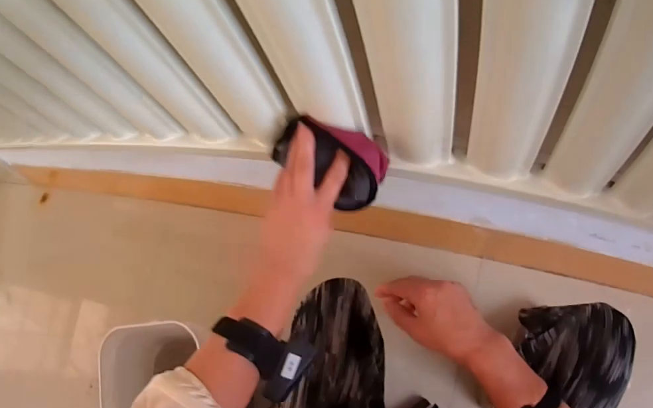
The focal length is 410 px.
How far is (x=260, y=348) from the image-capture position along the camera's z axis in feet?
1.222

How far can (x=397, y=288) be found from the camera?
0.436 m

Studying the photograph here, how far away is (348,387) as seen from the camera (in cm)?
51.1

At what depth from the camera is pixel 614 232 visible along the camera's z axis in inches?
22.28

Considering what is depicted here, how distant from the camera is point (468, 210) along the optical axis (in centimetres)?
68.6

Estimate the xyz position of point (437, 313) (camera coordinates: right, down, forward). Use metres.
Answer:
(0.109, 0.103, 0.377)

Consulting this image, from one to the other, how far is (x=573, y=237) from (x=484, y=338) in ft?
1.256

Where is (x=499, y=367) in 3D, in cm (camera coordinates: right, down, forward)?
(16.8, 14.8, 34.1)

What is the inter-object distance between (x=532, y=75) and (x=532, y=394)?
278mm

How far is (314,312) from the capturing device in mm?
587

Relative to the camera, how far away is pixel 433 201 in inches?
27.40

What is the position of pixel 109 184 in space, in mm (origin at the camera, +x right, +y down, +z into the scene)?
(-590, -70, 1009)

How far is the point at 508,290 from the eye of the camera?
0.846 m

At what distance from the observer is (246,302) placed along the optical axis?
0.402 meters

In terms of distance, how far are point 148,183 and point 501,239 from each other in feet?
2.670
